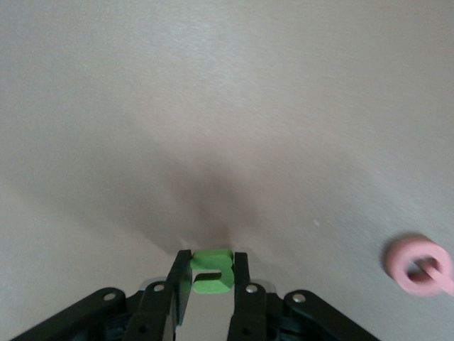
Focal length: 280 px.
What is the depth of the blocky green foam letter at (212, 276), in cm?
16.3
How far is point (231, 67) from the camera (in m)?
0.155
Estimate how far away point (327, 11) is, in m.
0.147
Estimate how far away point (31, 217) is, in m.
0.181
